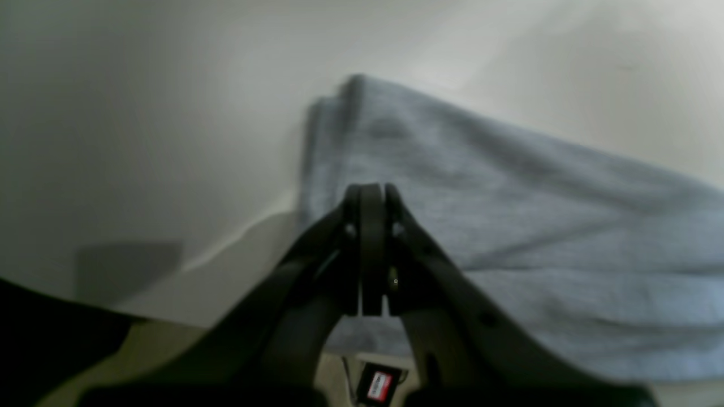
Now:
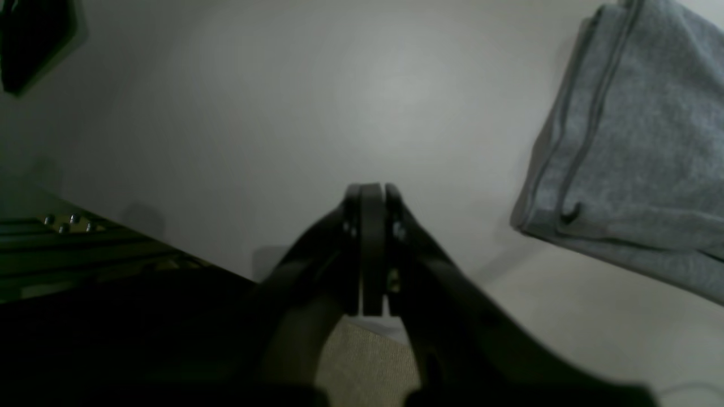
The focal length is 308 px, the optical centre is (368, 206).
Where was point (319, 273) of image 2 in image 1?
on the gripper
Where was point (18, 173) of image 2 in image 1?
out of view
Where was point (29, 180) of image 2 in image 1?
out of view
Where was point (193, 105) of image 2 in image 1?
out of view
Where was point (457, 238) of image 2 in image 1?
[207, 164]
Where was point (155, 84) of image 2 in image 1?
out of view
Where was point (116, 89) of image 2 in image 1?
out of view
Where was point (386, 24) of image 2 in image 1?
out of view
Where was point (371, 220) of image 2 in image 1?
on the gripper
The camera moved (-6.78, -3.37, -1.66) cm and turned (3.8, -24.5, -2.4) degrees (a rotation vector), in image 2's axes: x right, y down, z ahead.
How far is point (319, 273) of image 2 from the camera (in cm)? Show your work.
In image 1: it moves with the camera, so can't triangulate
Depth ≈ 7.8 cm
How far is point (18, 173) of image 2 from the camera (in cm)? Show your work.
In image 1: out of view, so can't triangulate
Depth ≈ 32.1 cm
